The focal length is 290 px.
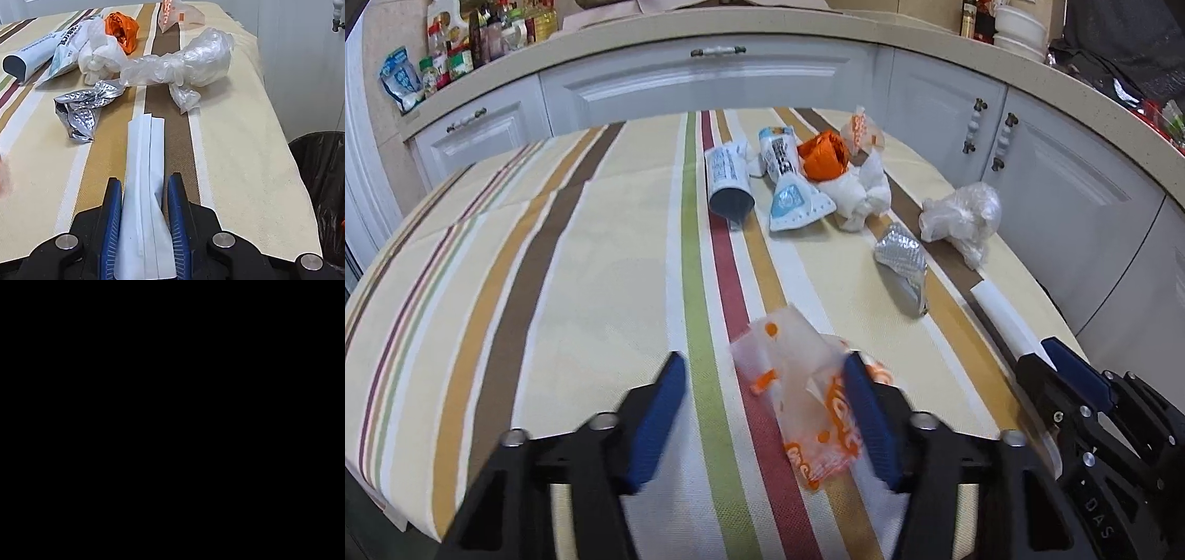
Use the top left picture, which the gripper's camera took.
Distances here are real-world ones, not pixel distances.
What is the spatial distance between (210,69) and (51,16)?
445mm

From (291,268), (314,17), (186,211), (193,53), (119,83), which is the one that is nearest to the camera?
(291,268)

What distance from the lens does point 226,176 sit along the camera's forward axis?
0.485 feet

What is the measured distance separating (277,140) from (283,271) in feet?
0.342

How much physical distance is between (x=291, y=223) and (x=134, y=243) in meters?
0.070

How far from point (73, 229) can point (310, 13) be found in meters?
0.692

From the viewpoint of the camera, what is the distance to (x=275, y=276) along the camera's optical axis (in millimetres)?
72

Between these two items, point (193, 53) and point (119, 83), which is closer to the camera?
point (193, 53)

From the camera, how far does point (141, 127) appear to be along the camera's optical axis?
15.2 cm

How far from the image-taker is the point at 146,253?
0.106 meters

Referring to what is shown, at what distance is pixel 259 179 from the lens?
0.144 m

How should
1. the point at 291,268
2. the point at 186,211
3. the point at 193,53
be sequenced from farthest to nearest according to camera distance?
the point at 193,53 > the point at 186,211 > the point at 291,268

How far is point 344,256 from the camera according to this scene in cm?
35.2

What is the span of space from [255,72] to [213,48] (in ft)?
0.229

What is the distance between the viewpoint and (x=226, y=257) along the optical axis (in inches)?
2.95

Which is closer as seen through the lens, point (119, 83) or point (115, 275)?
point (115, 275)

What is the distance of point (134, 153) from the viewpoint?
13.9 centimetres

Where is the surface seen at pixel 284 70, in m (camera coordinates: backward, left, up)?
(-0.793, -0.333, 0.197)

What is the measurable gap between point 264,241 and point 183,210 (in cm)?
4.5

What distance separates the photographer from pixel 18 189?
146 millimetres

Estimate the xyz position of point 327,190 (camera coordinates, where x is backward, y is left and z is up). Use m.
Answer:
(-0.439, -0.265, -0.090)

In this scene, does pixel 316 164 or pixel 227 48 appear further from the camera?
pixel 316 164

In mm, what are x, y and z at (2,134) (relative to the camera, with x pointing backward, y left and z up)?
(-188, 124, 2)
